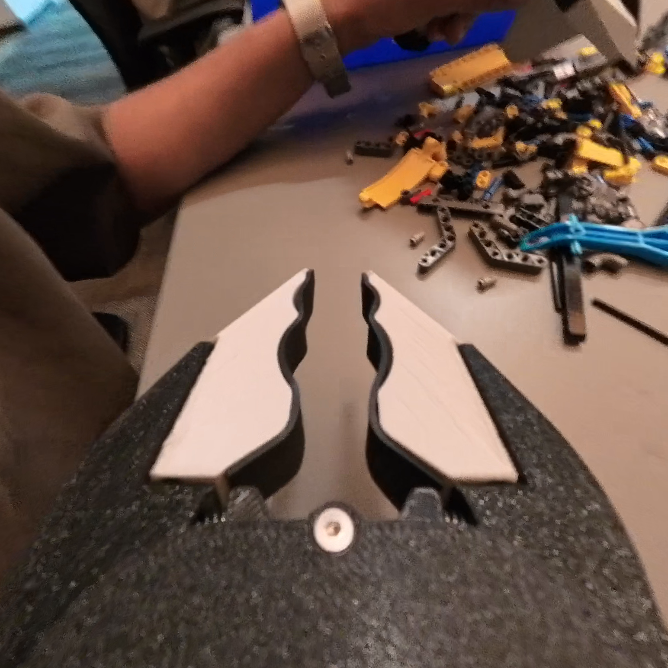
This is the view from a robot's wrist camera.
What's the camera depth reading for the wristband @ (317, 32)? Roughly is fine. approximately 9 inches
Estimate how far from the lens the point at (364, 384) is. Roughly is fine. approximately 7 inches
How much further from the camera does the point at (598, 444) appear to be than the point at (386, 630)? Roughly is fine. approximately 4 inches
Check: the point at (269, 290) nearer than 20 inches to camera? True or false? true
